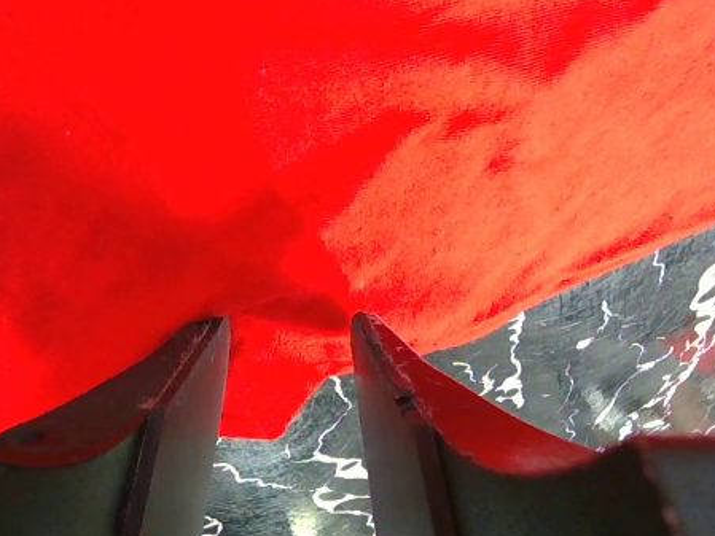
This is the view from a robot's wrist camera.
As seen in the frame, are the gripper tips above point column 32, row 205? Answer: no
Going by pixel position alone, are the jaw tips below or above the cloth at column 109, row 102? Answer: below
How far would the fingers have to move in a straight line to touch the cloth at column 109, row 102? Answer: 2.7 in
